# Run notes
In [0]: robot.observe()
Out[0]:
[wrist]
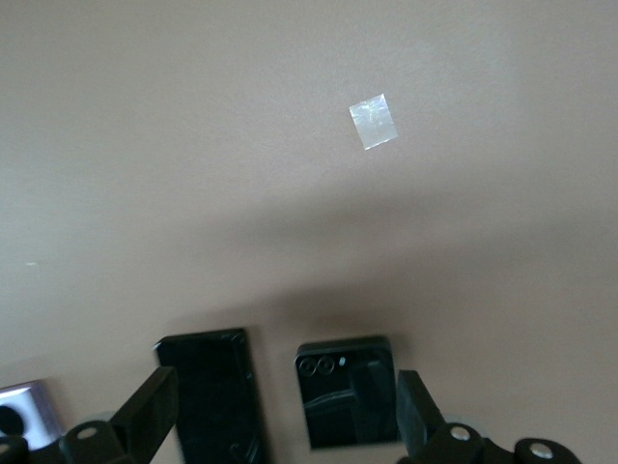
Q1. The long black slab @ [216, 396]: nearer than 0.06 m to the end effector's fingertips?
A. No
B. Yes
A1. A

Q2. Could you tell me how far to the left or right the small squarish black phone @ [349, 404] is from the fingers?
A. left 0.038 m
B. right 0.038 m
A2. B

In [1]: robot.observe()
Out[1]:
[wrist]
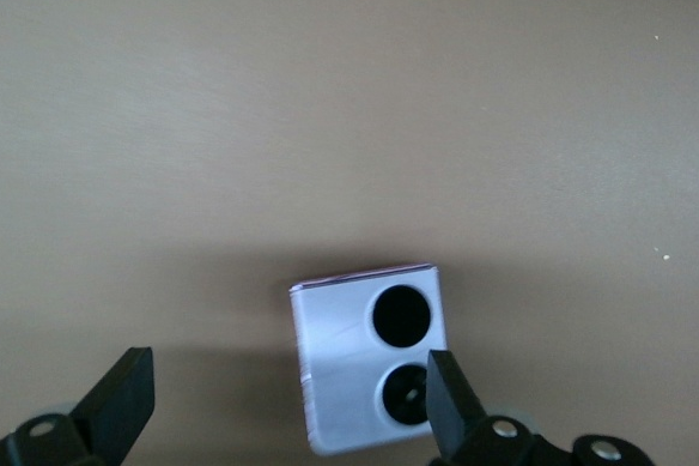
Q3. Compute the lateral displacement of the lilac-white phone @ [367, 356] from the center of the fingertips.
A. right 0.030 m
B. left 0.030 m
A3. A

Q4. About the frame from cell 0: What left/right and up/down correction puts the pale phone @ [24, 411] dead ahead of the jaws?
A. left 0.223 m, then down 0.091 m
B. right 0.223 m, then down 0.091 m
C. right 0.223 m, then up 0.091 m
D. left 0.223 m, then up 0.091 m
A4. A

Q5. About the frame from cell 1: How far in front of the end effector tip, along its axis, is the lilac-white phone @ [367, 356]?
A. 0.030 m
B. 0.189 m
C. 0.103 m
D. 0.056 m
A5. A

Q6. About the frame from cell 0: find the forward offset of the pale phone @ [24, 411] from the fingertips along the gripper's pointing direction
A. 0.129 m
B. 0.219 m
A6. A

